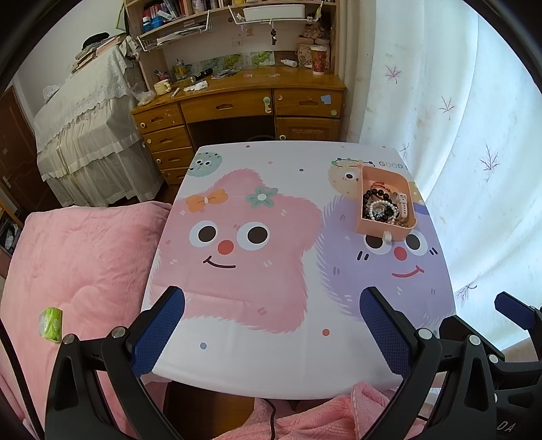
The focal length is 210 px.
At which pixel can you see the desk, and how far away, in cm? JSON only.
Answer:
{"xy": [271, 359], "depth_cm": 29.7}

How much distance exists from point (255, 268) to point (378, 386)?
325mm

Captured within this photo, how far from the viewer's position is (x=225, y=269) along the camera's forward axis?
0.395 m

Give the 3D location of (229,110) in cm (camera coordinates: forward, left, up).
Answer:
(92.1, 20.7, 60.8)

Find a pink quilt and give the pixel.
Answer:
(78, 264)

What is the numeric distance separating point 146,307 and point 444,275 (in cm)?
64.9

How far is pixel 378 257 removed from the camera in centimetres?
38.0

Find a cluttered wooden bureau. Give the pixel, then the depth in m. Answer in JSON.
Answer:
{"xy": [237, 102], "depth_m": 0.883}

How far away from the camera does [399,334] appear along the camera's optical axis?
0.218 feet

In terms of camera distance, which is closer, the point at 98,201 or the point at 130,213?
the point at 130,213

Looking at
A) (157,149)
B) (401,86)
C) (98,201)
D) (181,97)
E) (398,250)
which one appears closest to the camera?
(398,250)

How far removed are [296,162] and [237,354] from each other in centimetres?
48.6

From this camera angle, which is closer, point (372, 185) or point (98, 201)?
point (372, 185)

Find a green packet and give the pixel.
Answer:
[51, 323]

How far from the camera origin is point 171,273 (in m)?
0.398

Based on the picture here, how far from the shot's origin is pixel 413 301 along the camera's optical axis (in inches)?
12.57

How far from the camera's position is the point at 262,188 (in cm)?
50.6

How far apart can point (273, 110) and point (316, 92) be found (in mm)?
232

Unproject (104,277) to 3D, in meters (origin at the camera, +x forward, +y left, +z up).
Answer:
(0.534, 0.567, -0.164)

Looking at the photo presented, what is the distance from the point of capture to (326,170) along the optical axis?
0.526 m

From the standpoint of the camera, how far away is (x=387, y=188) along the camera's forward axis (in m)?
0.468
